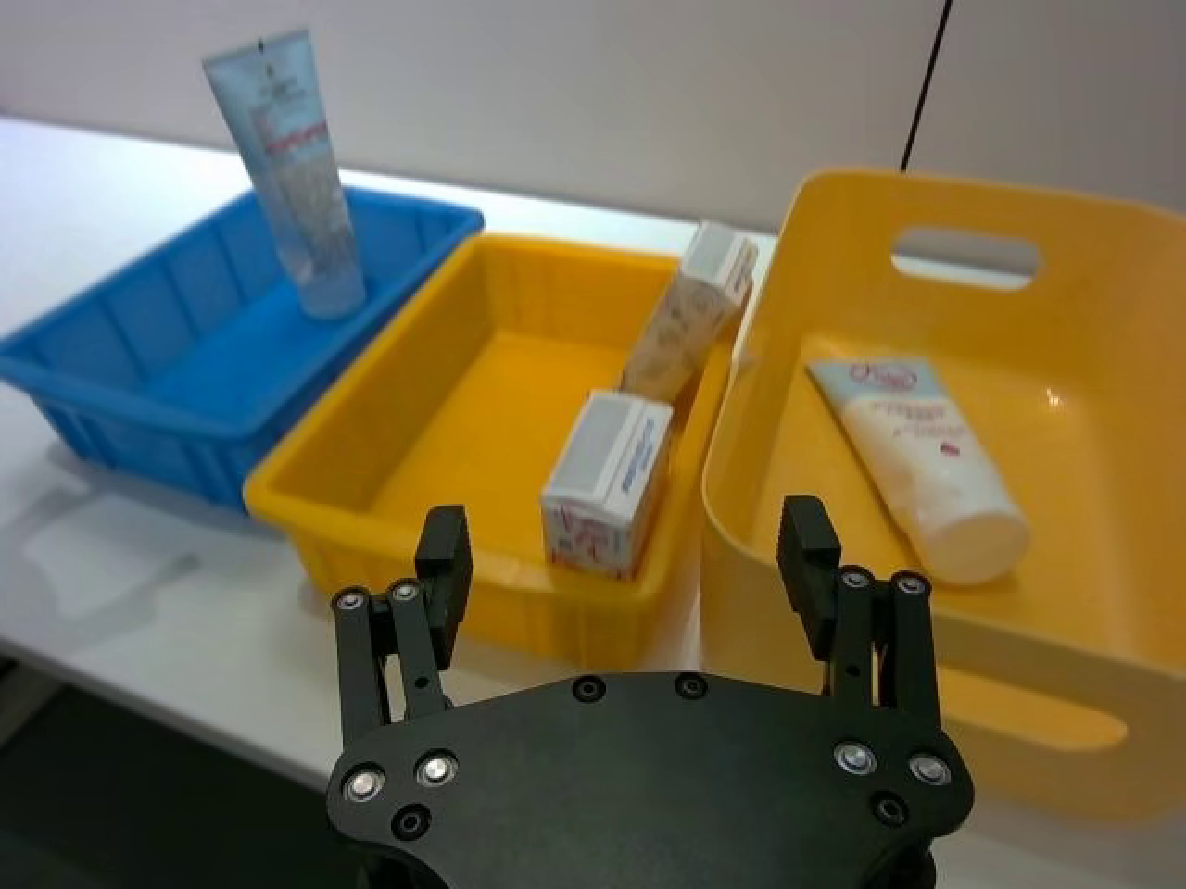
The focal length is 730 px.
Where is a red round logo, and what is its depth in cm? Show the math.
Position in the image: (895, 378)
Endpoints: (851, 376), (916, 376)
Size in pixels = 916 − 851 = 65 px
Physical size ≈ 3.6 cm
Depth = focal length × physical size / size in pixels = 730 × 3.6 / 65 = 40.4 cm
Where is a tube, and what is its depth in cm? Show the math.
Position in the image: (262, 82)
Endpoints: (254, 44), (323, 317)
Size in pixels = √((323 − 254)² + (317 − 44)²) = 282 px
Physical size ≈ 15.8 cm
Depth = focal length × physical size / size in pixels = 730 × 15.8 / 282 = 40.9 cm
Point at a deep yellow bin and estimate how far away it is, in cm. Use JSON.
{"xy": [1064, 369], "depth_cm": 41.9}
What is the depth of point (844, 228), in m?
0.404
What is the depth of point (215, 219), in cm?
45.9
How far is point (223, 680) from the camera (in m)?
0.316
